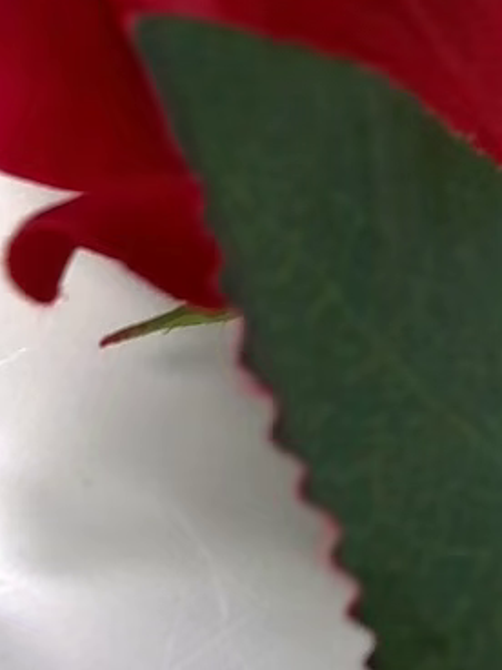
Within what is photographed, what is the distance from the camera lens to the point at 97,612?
0.129 meters

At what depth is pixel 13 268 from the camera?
0.105 metres

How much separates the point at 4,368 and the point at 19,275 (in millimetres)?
17

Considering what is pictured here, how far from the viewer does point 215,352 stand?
0.111 meters

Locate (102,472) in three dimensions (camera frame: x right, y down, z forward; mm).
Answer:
(-25, 23, 119)

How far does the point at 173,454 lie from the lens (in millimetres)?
118

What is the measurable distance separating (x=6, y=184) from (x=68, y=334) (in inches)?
0.96

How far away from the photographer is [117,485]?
12.0 cm

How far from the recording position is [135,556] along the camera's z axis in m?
0.125

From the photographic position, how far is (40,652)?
133mm

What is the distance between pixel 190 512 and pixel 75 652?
0.038 metres

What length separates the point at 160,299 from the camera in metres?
0.108

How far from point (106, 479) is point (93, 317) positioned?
0.029 metres

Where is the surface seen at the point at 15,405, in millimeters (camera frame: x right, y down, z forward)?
(-38, 11, 116)

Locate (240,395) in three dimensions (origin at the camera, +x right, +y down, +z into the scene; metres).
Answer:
(-0.002, 0.010, 0.114)

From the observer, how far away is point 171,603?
0.128 m
